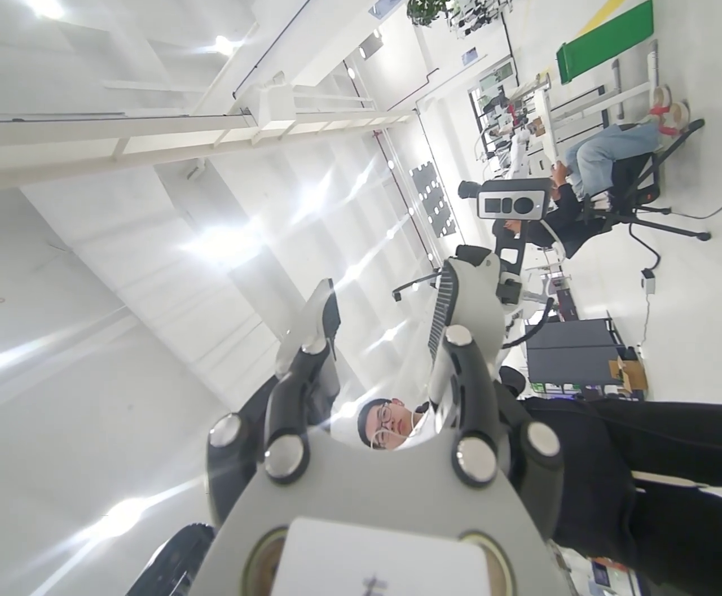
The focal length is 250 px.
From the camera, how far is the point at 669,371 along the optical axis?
249.9 cm

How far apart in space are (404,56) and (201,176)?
526.5 cm

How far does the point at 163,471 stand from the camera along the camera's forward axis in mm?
3515

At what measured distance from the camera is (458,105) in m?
5.988

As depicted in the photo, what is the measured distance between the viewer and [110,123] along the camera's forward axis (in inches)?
127.50

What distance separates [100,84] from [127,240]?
6.627 feet

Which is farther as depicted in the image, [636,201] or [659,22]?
[636,201]

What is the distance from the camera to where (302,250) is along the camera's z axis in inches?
201.06

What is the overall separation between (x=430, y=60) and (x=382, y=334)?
640.8cm

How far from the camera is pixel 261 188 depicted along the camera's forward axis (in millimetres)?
4798

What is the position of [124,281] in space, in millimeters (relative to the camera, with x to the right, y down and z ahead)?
(-3681, 36, 3596)

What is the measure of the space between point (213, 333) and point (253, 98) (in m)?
4.051

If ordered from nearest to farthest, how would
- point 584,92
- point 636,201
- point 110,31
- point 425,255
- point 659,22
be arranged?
point 659,22
point 636,201
point 584,92
point 110,31
point 425,255

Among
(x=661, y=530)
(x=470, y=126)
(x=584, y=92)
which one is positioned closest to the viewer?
(x=661, y=530)

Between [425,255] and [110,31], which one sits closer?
[110,31]

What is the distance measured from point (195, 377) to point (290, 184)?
12.677 feet

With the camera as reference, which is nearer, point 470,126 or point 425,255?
point 470,126

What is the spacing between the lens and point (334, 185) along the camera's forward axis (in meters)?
5.908

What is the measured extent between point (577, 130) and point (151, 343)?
5871 mm

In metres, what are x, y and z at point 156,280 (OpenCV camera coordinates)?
(-3.409, 0.021, 3.792)

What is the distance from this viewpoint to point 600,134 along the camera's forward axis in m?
1.719

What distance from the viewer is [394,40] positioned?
582.1cm

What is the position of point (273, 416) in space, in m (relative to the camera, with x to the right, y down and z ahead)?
(-0.031, 0.039, 0.070)
